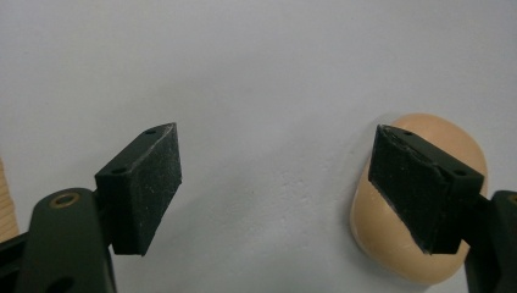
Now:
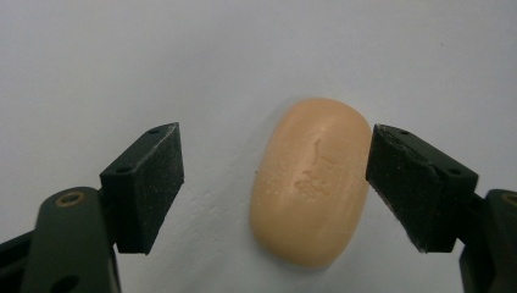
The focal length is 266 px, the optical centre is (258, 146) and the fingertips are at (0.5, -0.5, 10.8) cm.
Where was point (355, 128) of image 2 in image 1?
[457, 141]
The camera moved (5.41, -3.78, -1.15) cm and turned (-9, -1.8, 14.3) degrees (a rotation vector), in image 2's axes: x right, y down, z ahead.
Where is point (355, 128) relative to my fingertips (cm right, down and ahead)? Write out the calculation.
In image 1: (457, 141)
Lens distortion: small
With the camera's turn undone = (457, 141) rotated by (9, 1.8, -14.3) degrees = (464, 45)
Disparity in x = 464 - 355 = 109 px
Pixels from centre = 464 - 258 = 206 px
Depth = (focal length · move right - pixels from centre · move ahead) / disparity = (266 · 5.41 - 206 · (-1.15)) / 109 = (1439.06 - (-236.9)) / 109 = 1675.96 / 109 = 15.4 cm
Right of the camera = (x - centre x) · depth / focal length = (355 - 258) · 15.4 / 266 = 5.6 cm
Down from the camera = (y - centre y) · depth / focal length = (128 - 146) · 15.4 / 266 = -1.0 cm
From the fingertips = (right, down, depth) - fingertips = (5.6, -1.0, 15.4) - (0.5, -0.5, 10.8) = (5.1, -0.5, 4.6) cm
Would the fingertips close on that exact spot? no
